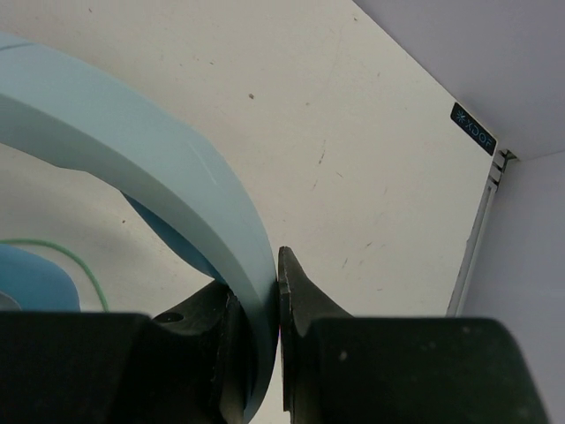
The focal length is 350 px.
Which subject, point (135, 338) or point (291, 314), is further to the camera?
point (291, 314)

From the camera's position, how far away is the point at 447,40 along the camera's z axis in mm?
474

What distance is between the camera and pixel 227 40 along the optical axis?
394mm

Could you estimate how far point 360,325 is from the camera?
3.4 centimetres

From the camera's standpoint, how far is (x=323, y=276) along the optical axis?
0.416m

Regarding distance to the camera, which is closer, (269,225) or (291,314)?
(291,314)

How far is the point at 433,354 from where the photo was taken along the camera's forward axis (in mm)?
32

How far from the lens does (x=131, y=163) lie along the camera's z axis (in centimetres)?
6.7

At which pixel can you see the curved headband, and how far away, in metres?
[132, 150], 0.068 metres

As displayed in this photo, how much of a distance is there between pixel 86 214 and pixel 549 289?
568 mm

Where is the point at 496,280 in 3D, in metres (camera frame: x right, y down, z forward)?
(0.329, 0.097, 0.526)

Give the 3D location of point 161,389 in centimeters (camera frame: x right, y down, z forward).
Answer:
(-1.6, 2.2, 4.5)

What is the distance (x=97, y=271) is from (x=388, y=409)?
34.4cm

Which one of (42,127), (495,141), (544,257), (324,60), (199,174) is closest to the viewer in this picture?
(42,127)

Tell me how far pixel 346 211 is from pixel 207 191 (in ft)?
1.214

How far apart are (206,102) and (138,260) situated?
0.593 feet

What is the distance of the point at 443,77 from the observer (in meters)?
0.527

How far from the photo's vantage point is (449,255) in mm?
504
